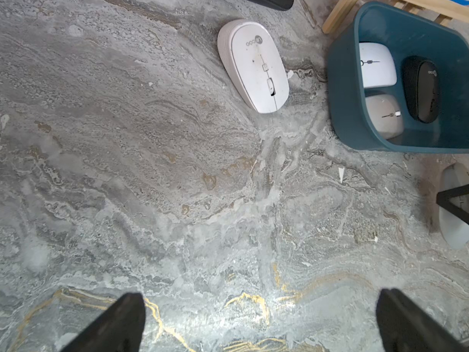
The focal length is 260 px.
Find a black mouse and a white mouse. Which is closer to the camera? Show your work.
Black mouse: pixel (421, 89), depth ≈ 37.2 cm
White mouse: pixel (376, 65), depth ≈ 33.1 cm
Comparison: 33.1 < 37.2
Answer: white mouse
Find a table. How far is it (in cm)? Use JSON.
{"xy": [99, 156], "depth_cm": 21.4}
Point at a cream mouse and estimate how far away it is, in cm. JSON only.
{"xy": [385, 115], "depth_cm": 32.8}
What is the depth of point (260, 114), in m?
0.282
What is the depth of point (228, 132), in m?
0.263
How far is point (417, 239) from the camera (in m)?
0.357
